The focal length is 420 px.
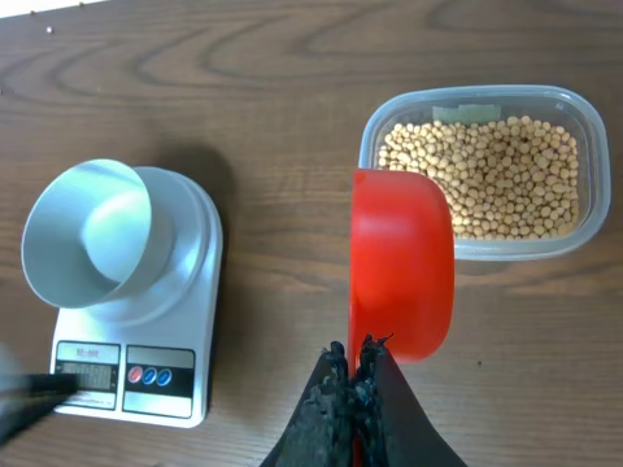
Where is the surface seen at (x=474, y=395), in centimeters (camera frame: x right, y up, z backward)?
(12.1, -12.0, -30.3)

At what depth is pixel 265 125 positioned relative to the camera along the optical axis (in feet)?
1.365

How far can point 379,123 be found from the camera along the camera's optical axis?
30.3 centimetres

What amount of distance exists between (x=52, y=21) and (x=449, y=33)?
1.602ft

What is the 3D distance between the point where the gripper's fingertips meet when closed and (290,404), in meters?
0.269

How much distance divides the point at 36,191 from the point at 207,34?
0.833ft

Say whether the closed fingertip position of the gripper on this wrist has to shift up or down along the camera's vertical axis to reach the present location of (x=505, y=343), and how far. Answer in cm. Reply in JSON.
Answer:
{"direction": "down", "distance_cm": 4.8}

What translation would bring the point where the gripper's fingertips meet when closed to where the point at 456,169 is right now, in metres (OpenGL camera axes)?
(0.098, 0.081, -0.202)

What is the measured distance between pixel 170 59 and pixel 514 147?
1.233 ft

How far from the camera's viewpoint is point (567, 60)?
34.5cm

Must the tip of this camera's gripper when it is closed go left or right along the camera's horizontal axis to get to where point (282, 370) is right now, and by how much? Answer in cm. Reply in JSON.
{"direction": "left", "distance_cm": 3.0}

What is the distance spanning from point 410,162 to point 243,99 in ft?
0.678

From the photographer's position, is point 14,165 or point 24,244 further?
point 14,165

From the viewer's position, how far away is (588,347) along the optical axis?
28.8 cm

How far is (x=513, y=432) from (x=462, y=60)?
12.30 inches

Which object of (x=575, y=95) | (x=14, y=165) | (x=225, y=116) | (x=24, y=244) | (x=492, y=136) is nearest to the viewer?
(x=575, y=95)

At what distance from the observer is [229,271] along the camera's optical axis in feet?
1.272

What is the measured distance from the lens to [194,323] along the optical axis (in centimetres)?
36.0

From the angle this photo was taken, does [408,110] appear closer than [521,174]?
No

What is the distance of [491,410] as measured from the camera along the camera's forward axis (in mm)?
297

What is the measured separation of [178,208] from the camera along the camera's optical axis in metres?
0.371

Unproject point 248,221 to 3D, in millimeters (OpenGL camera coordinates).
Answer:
(-57, 12, -395)

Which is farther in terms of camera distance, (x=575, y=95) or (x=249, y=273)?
(x=249, y=273)

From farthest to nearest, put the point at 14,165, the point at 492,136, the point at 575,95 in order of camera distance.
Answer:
the point at 14,165 > the point at 492,136 > the point at 575,95

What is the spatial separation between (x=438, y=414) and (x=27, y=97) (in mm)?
568

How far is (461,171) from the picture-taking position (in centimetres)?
29.5

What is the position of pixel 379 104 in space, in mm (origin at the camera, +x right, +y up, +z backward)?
(64, 120, -386)
